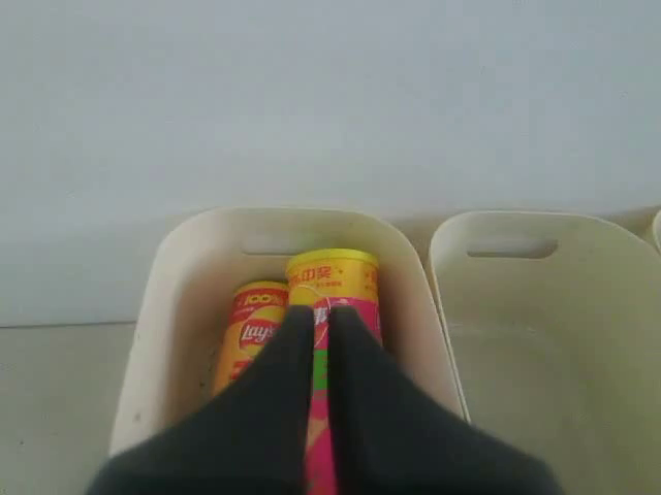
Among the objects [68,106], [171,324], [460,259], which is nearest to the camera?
[68,106]

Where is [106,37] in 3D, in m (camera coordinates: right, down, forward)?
(-0.113, -0.095, 0.262)

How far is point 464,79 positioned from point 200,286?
0.801 feet

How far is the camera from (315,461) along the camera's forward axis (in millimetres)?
301

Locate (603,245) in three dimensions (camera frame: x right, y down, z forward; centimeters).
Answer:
(20.4, 1.6, 38.1)

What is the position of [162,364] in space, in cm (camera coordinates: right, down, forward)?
(-11.3, 9.6, 34.8)

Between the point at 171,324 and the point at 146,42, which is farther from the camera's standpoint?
the point at 171,324

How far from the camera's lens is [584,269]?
39.5cm

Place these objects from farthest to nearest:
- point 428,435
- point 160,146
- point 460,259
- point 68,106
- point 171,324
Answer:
point 460,259
point 171,324
point 160,146
point 68,106
point 428,435

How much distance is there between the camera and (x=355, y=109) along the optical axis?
1.011 feet

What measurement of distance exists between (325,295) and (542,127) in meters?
0.180

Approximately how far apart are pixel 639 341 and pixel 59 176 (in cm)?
40.9

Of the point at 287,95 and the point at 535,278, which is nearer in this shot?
the point at 287,95

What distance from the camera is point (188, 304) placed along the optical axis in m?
0.392

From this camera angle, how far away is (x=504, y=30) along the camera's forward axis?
10.71 inches

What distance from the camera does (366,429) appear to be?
0.212 ft

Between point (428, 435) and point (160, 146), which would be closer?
point (428, 435)

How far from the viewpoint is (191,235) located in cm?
36.5

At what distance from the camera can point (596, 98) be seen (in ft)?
1.028

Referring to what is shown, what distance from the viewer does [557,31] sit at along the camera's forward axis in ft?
0.901

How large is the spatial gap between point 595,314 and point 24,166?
41.9 cm

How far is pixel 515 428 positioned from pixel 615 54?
30.2 cm

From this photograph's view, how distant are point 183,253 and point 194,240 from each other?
0.039ft
